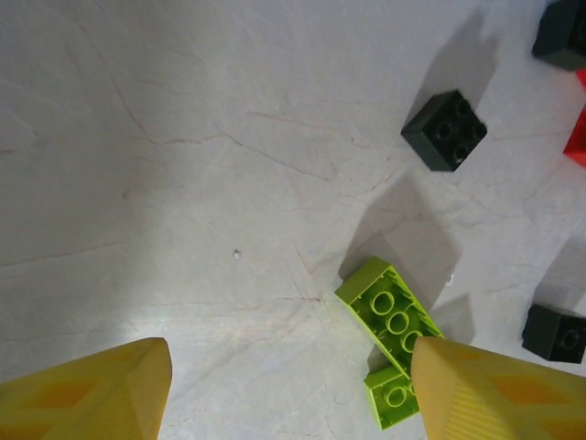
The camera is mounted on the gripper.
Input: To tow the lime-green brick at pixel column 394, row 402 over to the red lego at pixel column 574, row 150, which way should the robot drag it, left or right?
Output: right
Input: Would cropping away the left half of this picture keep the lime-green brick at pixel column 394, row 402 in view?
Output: yes
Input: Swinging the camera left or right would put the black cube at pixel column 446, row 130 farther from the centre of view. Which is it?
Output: left
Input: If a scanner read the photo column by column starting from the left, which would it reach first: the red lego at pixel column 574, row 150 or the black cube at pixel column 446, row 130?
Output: the black cube
